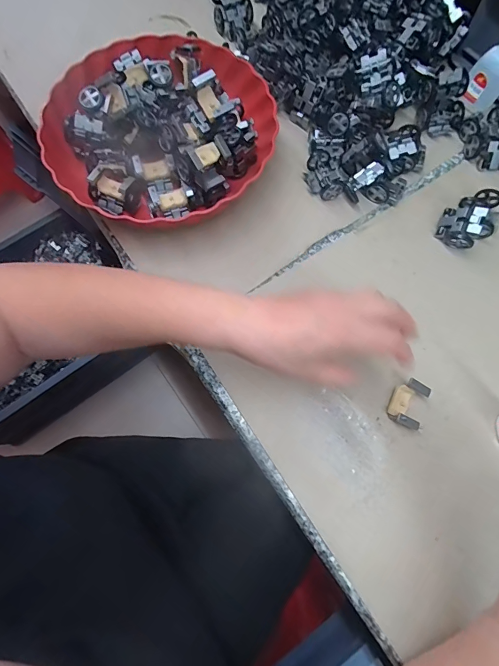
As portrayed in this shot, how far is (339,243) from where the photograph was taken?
40.4 cm

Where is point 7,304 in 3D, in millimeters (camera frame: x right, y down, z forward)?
(-170, -20, 257)

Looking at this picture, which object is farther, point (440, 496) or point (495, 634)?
point (440, 496)

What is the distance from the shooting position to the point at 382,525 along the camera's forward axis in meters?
0.322

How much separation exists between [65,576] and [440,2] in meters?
0.650

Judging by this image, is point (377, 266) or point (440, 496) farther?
point (377, 266)

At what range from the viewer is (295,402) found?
1.157 feet

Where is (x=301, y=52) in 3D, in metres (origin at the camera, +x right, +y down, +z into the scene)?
(0.066, -0.354, 0.464)

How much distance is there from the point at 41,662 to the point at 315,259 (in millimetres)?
366

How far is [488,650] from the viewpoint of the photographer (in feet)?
0.796

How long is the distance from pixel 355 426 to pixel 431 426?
0.237 feet

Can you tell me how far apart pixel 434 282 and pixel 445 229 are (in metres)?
0.061

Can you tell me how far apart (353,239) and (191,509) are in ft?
1.199

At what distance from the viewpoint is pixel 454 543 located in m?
0.317

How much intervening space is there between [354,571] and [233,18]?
644 mm

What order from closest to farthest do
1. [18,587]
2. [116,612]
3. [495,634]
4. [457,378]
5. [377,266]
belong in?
[18,587] → [116,612] → [495,634] → [457,378] → [377,266]

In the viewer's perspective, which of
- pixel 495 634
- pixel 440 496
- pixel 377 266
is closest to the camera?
pixel 495 634

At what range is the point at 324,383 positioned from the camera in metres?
0.299

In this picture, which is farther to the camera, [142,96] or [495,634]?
[142,96]

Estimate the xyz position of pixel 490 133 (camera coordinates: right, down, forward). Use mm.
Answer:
(277, -229, 421)

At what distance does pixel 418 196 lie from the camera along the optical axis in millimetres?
422

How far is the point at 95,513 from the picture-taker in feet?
0.787

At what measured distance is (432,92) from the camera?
430 mm
